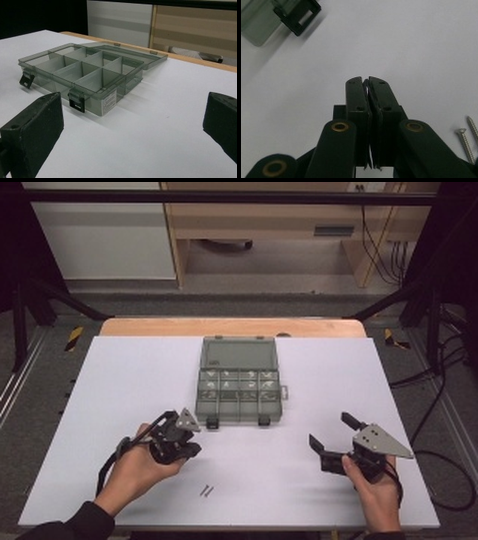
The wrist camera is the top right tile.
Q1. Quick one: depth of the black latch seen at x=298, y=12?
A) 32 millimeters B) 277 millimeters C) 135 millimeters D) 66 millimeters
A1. C) 135 millimeters

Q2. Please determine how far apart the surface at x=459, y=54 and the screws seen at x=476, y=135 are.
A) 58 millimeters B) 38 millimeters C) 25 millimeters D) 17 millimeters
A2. A) 58 millimeters

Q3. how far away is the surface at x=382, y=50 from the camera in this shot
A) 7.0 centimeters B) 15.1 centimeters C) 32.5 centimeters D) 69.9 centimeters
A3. B) 15.1 centimeters

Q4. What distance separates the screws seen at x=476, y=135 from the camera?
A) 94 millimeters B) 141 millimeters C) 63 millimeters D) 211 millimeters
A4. B) 141 millimeters

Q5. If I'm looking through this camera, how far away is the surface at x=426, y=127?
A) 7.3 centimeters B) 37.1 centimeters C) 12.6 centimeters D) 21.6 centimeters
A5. A) 7.3 centimeters

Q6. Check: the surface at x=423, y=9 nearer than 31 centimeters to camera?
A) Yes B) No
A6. A) Yes

